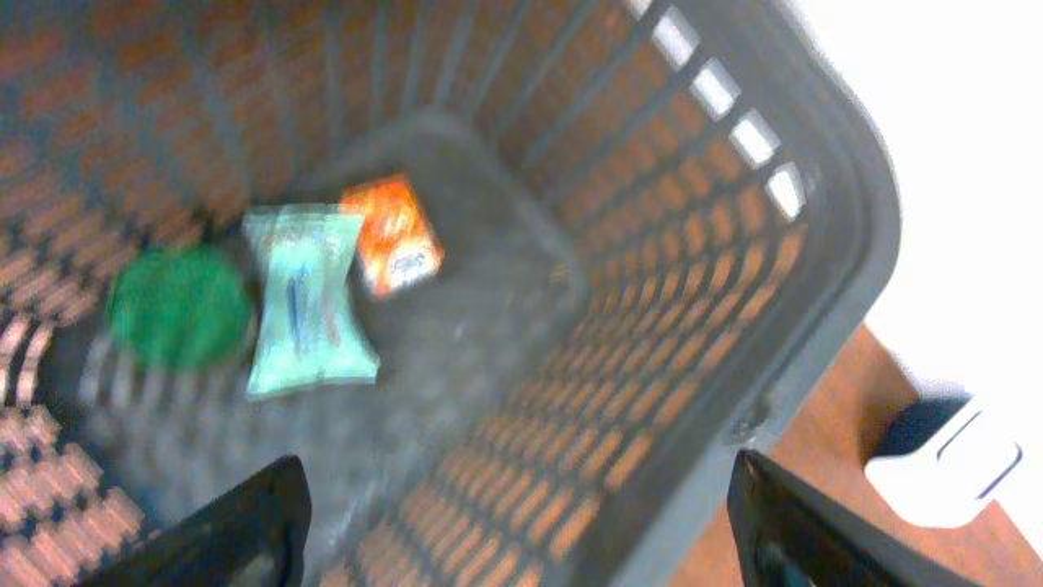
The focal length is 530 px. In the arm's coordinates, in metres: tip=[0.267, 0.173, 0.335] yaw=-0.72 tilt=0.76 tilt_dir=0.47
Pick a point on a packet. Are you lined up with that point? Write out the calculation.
Packet: pixel (313, 344)
Spot straight below the gripper: (372, 437)
Error right in the picture ≈ -0.047 m
Error up in the picture ≈ 0.065 m
Picture right, in the arm's axes = (cos(yaw), sin(yaw)) = (cos(-0.72), sin(-0.72)) = (0.752, -0.659)
Picture up, in the arm's axes = (-sin(yaw), cos(yaw)) = (0.659, 0.752)
Move = error right · picture right + error up · picture up = -0.047 · (0.752, -0.659) + 0.065 · (0.659, 0.752) = (0.007, 0.080) m
Goal = tip + move = (0.267, 0.173) + (0.007, 0.080) = (0.274, 0.253) m
Length of the move = √(0.007² + 0.080²) = 0.080 m
Lined up (within 0.02 m)? 0.080 ≥ 0.02, so no
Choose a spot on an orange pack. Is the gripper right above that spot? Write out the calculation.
Orange pack: pixel (400, 250)
Spot straight below the gripper: (372, 437)
Error right in the picture ≈ 0.008 m
Error up in the picture ≈ 0.140 m
Picture right, in the arm's axes = (cos(yaw), sin(yaw)) = (cos(-0.72), sin(-0.72)) = (0.752, -0.659)
Picture up, in the arm's axes = (-sin(yaw), cos(yaw)) = (0.659, 0.752)
Move = error right · picture right + error up · picture up = 0.008 · (0.752, -0.659) + 0.140 · (0.659, 0.752) = (0.098, 0.100) m
Goal = tip + move = (0.267, 0.173) + (0.098, 0.100) = (0.365, 0.273) m
Length of the move = √(0.098² + 0.100²) = 0.140 m
Lined up (within 0.02 m)? 0.140 ≥ 0.02, so no
